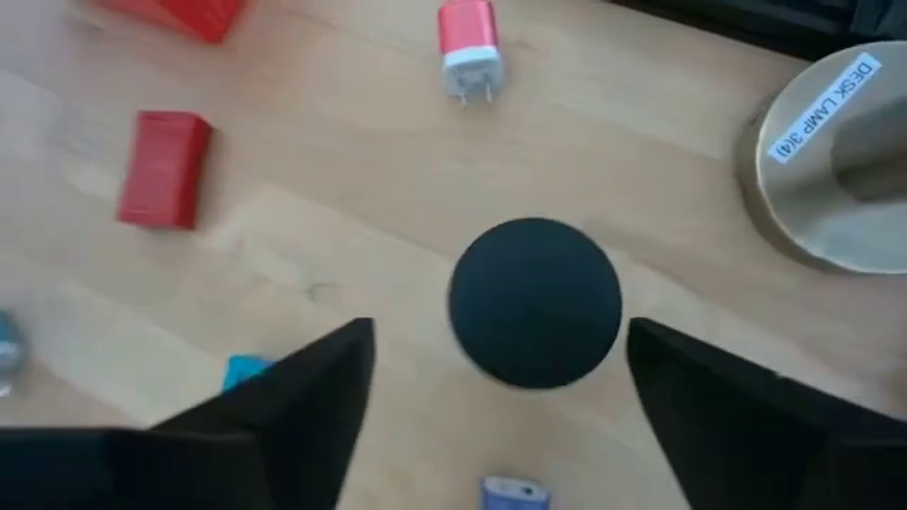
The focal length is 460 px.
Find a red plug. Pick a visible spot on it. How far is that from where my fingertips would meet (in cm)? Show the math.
Where the fingertips would meet: pixel (500, 335), depth ≈ 10.9 cm
Red plug: pixel (465, 43), depth ≈ 21.3 cm
Forward = object depth - fingertip depth = 21.3 - 10.9 = 10.4 cm
Right of the fingertips ≈ -0.6 cm
Down from the fingertips ≈ -11.9 cm
Total distance = √(forward² + right² + down²) = √(10.4² + (-0.6)² + (-11.9)²) = 15.8 cm
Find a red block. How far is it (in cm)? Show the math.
Location: (165, 170)
Edges: (154, 227), (177, 111)
Size in pixels = √((177 - 154)² + (227 - 111)²) = 118 px
Actual size ≈ 6.4 cm
Distance = focal length × actual size / size in pixels = 460 × 6.4 / 118 = 24.9 cm
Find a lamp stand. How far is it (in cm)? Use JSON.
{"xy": [836, 156], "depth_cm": 18.4}
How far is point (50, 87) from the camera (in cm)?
28.0
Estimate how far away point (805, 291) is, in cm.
20.5
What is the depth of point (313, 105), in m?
0.255
